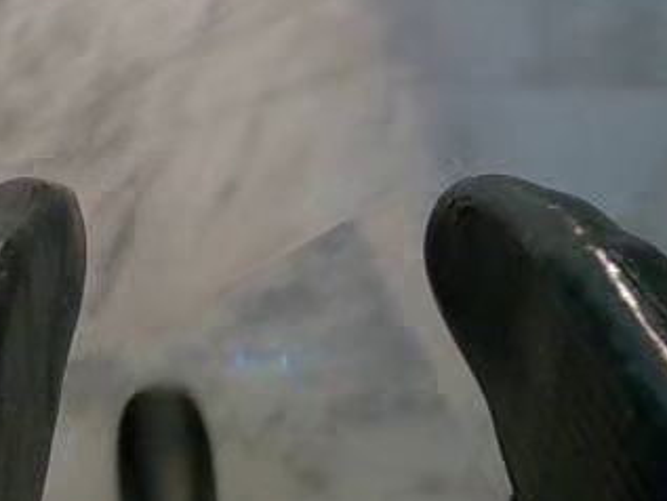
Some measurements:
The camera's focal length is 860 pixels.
1. how far apart the surface at (123, 398) and the surface at (253, 497)
1) 2.7 in
2) 4.9 in
3) 1.4 in
4) 8.9 in
2
2. how far apart the surface at (135, 356) and the surface at (120, 129)
1) 7.0 in
2) 0.8 in
3) 3.3 in
4) 1.6 in
1
3. how far apart the surface at (249, 424) and the surface at (148, 241)
1) 9.0 in
2) 6.3 in
2
4. Guess how far the surface at (135, 356) is from the lens.
1) 43.3 in
2) 15.3 in
3) 25.7 in
4) 72.7 in
3
